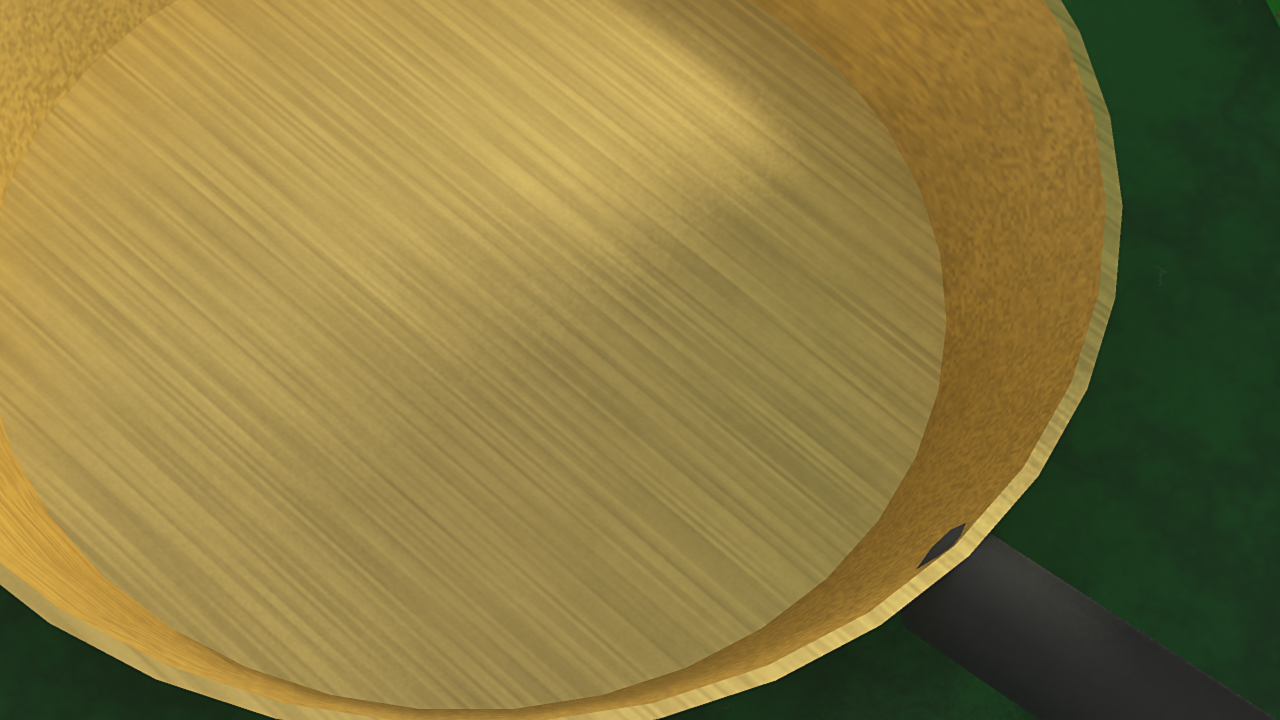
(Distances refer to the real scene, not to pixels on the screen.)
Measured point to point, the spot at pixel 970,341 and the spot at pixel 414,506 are 11.0 centimeters apart.
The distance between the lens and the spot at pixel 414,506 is 58.6 centimeters.
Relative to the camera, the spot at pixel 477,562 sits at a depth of 58.0 centimeters.
